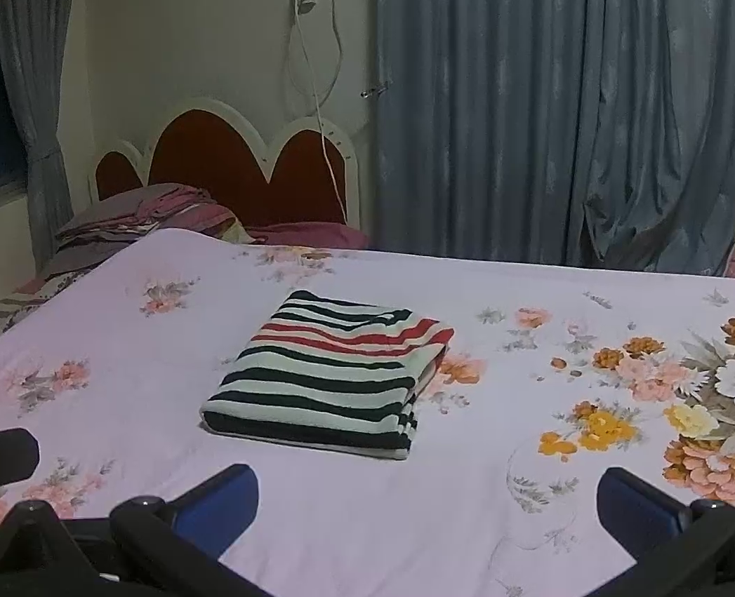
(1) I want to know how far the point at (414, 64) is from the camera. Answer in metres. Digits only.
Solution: 1.744
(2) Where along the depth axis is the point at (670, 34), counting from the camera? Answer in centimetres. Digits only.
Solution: 135.0
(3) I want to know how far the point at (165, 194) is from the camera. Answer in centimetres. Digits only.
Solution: 181.2
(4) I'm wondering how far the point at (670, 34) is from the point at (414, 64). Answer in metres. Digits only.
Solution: 0.894
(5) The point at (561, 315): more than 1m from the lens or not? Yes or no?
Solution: no
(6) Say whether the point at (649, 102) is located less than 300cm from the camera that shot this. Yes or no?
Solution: yes
